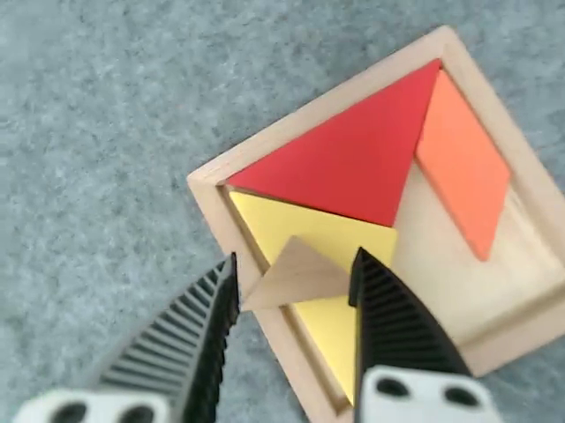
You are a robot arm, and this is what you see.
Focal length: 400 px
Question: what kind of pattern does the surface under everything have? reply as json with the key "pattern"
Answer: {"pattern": "mottled"}

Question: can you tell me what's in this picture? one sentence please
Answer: a gripper with black ridged fingers holds a tan triangular piece over a wooden tray with red, yellow and orange flat shapes in it, on a mottled grey surface.

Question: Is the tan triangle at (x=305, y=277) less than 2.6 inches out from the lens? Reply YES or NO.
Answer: NO

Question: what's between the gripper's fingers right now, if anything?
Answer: a tan triangular piece

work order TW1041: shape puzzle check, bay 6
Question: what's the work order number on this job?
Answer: TW1041

